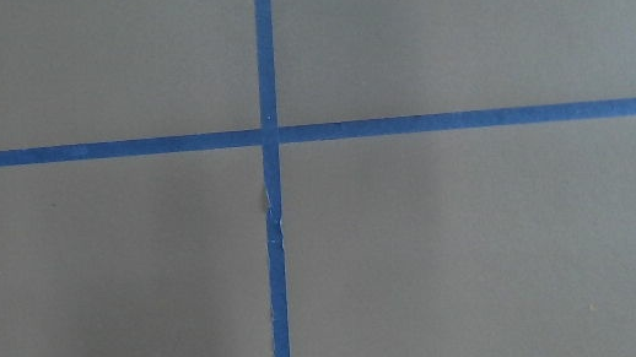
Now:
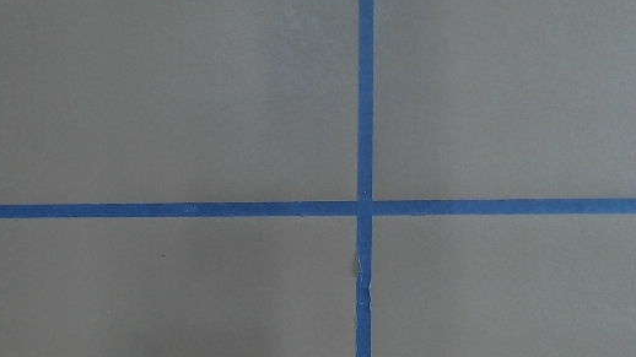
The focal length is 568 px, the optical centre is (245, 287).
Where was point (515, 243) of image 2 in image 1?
[433, 163]
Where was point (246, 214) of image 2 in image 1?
[141, 152]
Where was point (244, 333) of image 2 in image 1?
[149, 283]
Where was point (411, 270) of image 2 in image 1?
[324, 201]
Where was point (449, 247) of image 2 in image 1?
[364, 172]
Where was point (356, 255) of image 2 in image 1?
[264, 189]
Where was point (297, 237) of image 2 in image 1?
[199, 174]
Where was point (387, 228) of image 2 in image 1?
[295, 157]
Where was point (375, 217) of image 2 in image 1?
[281, 146]
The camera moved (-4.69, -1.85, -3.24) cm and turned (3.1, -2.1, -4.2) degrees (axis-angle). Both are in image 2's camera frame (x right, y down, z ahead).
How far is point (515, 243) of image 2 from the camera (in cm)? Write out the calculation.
Match in image 1: (433, 163)
Lens distortion: small
Without the rotation = (433, 163) rotated by (-3.1, 2.1, 4.2) degrees = (462, 208)
Shift in x = 462 - 515 = -53 px
Pixels from centre = 462 - 245 = 217 px
Depth = (focal length · move right - pixels from centre · move ahead) / shift = (568 · (-4.69) - 217 · (-3.24)) / (-53) = (-2663.92 - (-703.08)) / (-53) = -1960.84 / (-53) = 37.0 cm
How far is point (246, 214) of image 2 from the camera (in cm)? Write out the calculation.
Match in image 1: (141, 152)
Lens distortion: small
Without the rotation = (141, 152) rotated by (-3.1, 2.1, 4.2) degrees = (172, 178)
Shift in x = 172 - 246 = -74 px
Pixels from centre = 172 - 245 = -73 px
Depth = (focal length · move right - pixels from centre · move ahead) / shift = (568 · (-4.69) - (-73) · (-3.24)) / (-74) = (-2663.92 - 236.52) / (-74) = -2900.44 / (-74) = 39.2 cm
